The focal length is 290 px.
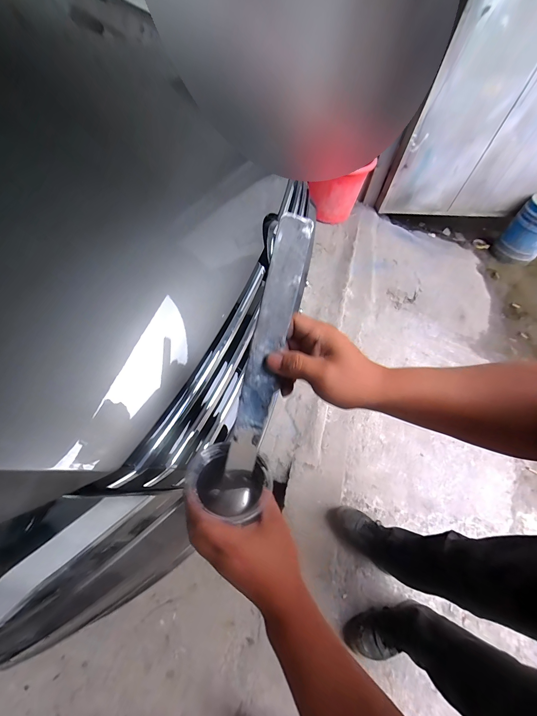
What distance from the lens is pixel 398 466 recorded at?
114.3cm

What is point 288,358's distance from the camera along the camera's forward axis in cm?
27.3

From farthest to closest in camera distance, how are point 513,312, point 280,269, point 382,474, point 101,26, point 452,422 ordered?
1. point 513,312
2. point 101,26
3. point 382,474
4. point 452,422
5. point 280,269

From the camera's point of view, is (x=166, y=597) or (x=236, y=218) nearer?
(x=166, y=597)

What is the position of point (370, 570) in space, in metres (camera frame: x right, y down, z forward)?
(0.324, 0.680, 0.906)

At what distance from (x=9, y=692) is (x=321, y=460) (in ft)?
3.499

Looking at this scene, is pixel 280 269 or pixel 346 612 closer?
pixel 280 269

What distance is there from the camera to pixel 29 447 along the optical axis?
1255mm

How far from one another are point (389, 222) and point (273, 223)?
2082 millimetres

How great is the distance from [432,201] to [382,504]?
7.237 feet

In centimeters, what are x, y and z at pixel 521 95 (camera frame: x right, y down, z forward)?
(135.1, -140.2, 163.8)

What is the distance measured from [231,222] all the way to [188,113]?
0.562 metres

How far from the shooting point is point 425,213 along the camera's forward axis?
2.306 m

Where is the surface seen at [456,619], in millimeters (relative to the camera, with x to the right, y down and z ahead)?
(568, 791, 858)

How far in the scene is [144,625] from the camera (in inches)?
31.00

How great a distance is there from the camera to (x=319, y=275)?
1664 mm

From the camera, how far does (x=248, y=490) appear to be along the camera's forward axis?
32.4cm

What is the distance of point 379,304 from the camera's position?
1.605 metres

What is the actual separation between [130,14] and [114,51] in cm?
20.8

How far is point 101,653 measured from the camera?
2.454 ft

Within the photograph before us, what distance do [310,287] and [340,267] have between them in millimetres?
309

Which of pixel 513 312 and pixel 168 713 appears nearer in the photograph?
pixel 168 713

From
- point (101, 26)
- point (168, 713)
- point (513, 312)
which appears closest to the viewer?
point (168, 713)
